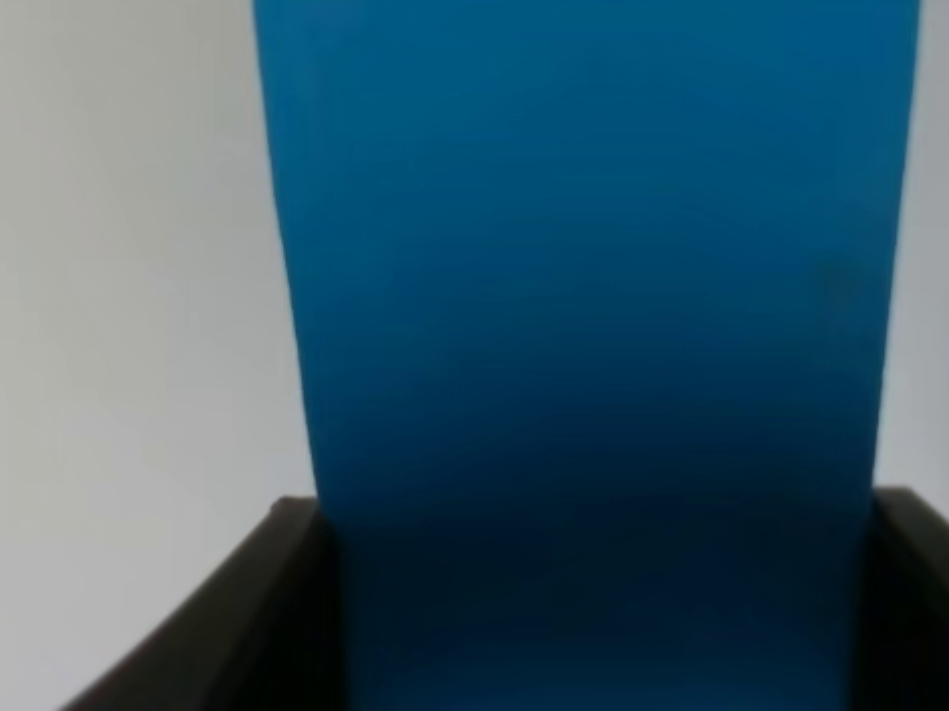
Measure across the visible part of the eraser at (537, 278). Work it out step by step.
Actual size ≈ 5.6 cm
Endpoints: (288, 278), (891, 278)
Apparent size = 891 − 288 = 603 px
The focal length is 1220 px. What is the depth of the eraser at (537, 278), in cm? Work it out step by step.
Depth = focal length × actual size / apparent size = 1220 × 5.6 / 603 = 11.3 cm
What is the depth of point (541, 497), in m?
0.119
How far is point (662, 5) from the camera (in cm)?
10.5
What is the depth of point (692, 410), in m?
0.117
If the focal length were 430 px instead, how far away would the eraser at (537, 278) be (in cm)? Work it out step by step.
Depth = focal length × actual size / apparent size = 430 × 5.6 / 603 = 4.0 cm
